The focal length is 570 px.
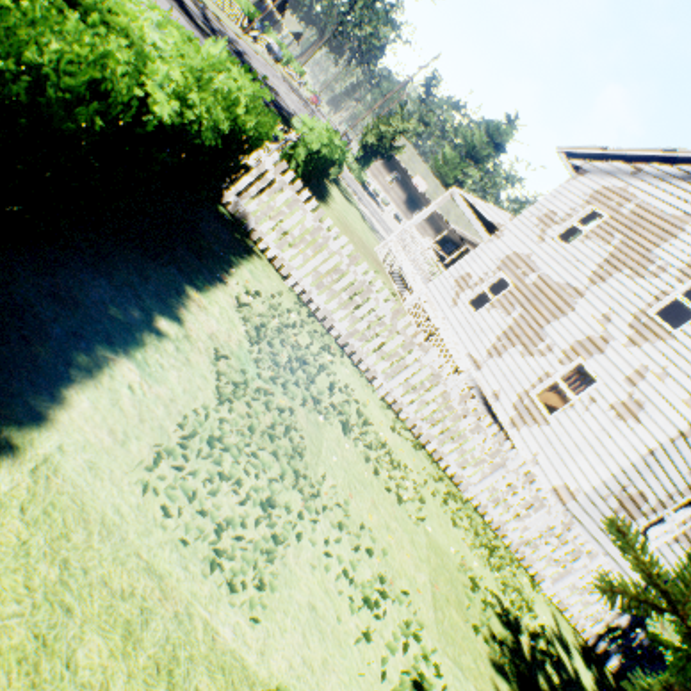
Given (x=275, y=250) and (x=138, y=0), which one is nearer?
(x=138, y=0)

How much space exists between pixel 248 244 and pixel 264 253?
1.71 feet

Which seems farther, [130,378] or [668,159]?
[668,159]

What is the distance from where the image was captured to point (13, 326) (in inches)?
145

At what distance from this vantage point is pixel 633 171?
17447 mm

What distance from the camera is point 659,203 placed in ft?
52.2

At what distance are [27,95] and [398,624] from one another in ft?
17.2

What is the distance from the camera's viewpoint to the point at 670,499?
13.1 meters

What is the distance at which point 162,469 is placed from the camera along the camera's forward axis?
13.5 feet

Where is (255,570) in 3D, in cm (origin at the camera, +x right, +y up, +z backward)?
(-65, -158, -433)

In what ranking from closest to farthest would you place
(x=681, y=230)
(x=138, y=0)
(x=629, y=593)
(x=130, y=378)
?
(x=629, y=593)
(x=138, y=0)
(x=130, y=378)
(x=681, y=230)

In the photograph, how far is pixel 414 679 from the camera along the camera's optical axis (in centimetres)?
522

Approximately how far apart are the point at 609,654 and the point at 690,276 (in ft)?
28.2

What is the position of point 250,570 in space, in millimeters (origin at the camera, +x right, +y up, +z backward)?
(-677, -1563, -4281)

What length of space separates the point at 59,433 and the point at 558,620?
10.3 meters

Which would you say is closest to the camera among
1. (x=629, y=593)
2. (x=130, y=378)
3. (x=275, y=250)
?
(x=629, y=593)

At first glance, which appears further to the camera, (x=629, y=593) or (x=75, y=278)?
(x=75, y=278)

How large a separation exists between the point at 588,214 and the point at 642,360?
842 cm

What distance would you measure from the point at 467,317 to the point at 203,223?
11.9 meters

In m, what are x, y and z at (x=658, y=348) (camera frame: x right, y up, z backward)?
(7.27, 0.01, -13.28)

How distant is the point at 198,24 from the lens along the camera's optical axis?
2386cm

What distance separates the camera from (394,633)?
5.46 metres

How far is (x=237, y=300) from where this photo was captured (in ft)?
23.8
